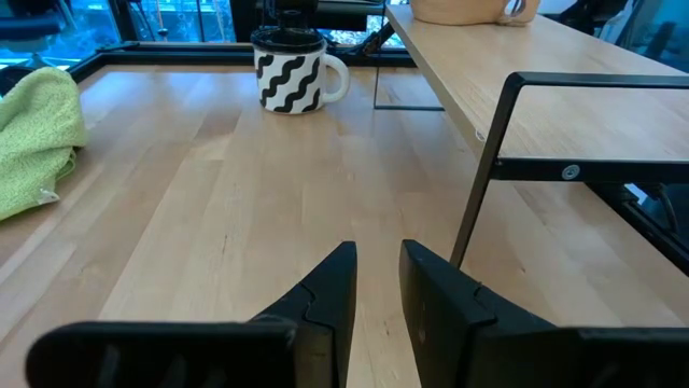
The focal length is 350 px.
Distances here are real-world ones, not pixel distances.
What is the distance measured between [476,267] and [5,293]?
36.6 centimetres

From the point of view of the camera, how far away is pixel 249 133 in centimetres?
47.6

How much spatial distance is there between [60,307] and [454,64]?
343 millimetres

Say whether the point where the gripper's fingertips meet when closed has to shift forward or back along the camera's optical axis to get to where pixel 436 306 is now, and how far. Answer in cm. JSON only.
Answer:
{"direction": "back", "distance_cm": 3.7}

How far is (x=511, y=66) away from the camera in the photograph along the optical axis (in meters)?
0.269

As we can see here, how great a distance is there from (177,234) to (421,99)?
1.484 feet

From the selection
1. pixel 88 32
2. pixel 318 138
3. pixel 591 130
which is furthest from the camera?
pixel 88 32

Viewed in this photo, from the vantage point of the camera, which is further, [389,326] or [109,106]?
[109,106]

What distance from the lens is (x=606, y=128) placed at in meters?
0.178

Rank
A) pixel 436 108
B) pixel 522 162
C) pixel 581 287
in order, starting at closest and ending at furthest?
pixel 522 162, pixel 581 287, pixel 436 108

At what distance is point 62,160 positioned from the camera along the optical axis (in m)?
0.360

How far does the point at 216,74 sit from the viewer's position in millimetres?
662

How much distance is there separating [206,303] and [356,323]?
113 mm

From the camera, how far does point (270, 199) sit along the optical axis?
0.361 metres

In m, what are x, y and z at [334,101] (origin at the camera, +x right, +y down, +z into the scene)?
(-0.022, -0.159, 0.578)

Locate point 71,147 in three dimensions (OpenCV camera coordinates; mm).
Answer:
(-298, -55, 372)

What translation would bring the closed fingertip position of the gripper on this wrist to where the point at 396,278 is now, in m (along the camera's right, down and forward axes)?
(0.030, 0.047, 0.176)

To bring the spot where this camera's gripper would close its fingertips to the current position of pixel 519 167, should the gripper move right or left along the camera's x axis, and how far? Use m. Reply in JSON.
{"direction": "right", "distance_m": 0.065}

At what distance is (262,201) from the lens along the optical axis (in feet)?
1.176

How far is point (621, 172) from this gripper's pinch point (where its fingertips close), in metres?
0.125

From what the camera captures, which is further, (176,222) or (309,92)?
(309,92)

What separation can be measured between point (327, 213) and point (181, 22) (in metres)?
2.220

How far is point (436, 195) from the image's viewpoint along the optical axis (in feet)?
1.242

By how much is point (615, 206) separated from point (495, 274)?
0.195m

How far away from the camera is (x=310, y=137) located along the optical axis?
47.5 centimetres

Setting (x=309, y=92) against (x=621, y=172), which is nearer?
(x=621, y=172)

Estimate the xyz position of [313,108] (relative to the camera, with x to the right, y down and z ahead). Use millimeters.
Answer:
(-52, -137, 533)
